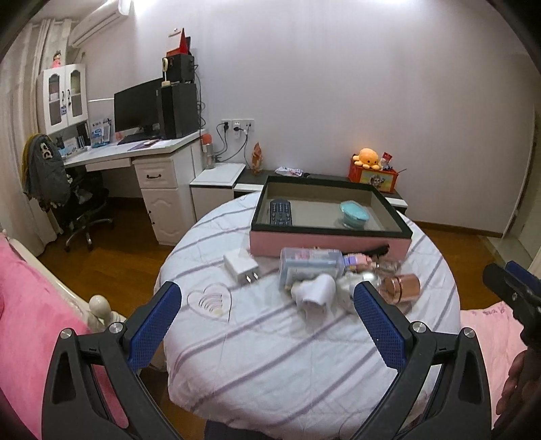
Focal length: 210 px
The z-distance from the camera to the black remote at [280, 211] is 43.4 cm.
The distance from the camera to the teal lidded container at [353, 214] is 39.6 cm.
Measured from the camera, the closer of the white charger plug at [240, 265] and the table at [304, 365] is the table.
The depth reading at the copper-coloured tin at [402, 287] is 24.1 cm.
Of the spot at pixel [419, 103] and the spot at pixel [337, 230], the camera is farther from the spot at pixel [419, 103].
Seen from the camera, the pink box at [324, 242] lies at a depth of 32.2 cm.
